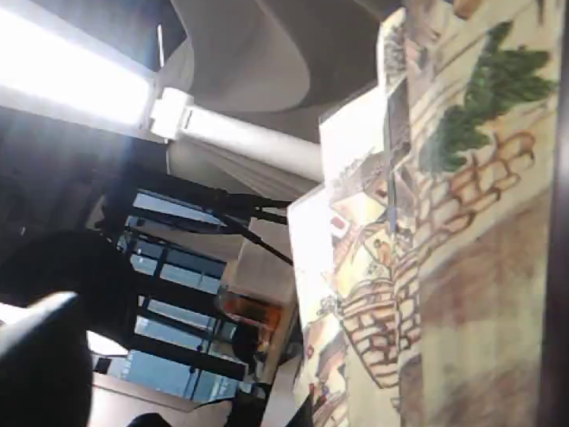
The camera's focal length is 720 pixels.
Estimate the distance between the camera and the spot at (210, 54). I need it in m.
Answer:
~2.26 m
Less than 2.2 m from the camera: is that where the spot at (71, 155) is? Answer yes or no.
Answer:
no
Of the spot at (351, 29) and the spot at (175, 390), which is a longer way from the camera?
Answer:
the spot at (175, 390)
what depth is the spot at (340, 59) at
I need it in m.
Answer:
~2.15 m
